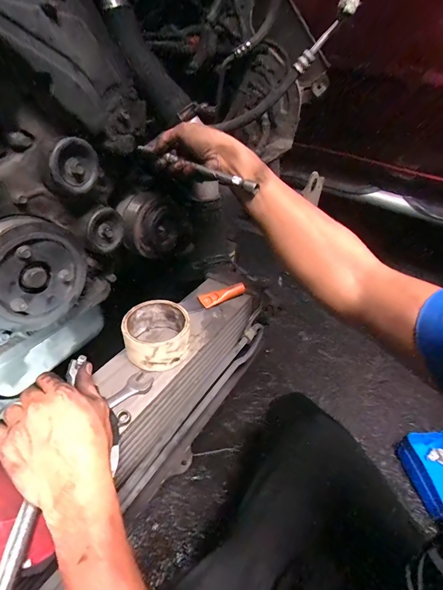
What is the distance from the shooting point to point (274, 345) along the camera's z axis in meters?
1.236

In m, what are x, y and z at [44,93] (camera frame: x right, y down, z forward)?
(-0.208, -0.238, 0.383)

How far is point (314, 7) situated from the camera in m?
0.609

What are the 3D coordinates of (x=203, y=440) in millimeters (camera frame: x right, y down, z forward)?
(-51, 403, 900)

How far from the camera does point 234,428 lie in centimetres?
94.6

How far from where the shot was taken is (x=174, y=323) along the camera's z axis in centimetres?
49.2

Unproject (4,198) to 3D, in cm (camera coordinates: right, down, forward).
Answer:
(-27.2, -12.1, 40.8)

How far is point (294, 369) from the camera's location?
121.0cm

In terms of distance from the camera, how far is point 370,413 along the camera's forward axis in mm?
1128

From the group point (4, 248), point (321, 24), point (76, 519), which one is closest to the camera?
point (76, 519)

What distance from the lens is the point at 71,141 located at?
1.381 feet

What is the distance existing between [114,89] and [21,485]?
1.571ft

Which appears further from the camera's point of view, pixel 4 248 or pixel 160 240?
pixel 160 240

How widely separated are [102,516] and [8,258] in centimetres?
31.2

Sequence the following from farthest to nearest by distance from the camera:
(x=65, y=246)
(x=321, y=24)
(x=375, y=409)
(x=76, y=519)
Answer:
(x=375, y=409) > (x=321, y=24) > (x=65, y=246) > (x=76, y=519)

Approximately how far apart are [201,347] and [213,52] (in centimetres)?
54.2

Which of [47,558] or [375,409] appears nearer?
[47,558]

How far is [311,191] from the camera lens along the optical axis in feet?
2.158

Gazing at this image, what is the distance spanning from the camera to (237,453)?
90.1 cm

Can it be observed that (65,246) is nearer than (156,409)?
No

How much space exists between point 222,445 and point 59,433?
684 millimetres

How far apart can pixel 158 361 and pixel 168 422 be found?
82 mm

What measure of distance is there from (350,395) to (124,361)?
37.67 inches
